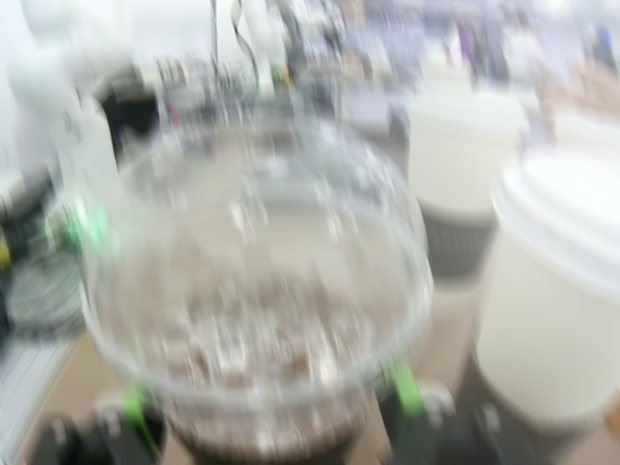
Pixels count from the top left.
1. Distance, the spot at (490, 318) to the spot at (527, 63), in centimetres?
482.3 cm.
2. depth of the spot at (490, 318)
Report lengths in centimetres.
12.5 cm.
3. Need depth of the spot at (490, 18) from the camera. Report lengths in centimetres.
469.2 cm.
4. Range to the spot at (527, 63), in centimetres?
365.8 cm.
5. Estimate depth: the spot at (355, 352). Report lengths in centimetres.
8.1 cm.
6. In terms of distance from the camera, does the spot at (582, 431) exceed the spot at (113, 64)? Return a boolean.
False
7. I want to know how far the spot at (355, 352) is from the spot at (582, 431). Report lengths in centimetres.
11.5 cm.
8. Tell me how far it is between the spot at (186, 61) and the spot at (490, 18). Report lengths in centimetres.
498.7 cm.
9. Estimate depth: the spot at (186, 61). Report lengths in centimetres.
205.6 cm.
